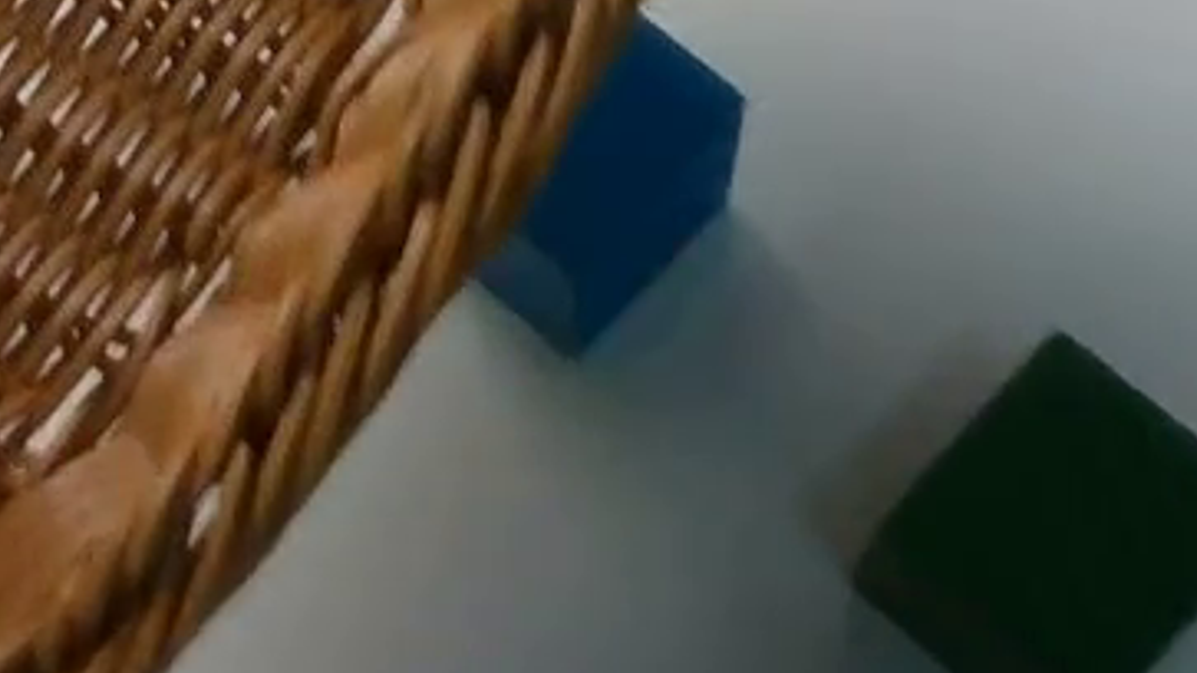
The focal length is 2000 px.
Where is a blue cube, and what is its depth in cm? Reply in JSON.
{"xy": [621, 173], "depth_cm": 37.0}
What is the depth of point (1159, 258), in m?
0.41
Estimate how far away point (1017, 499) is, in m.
0.35
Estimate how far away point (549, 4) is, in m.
0.21
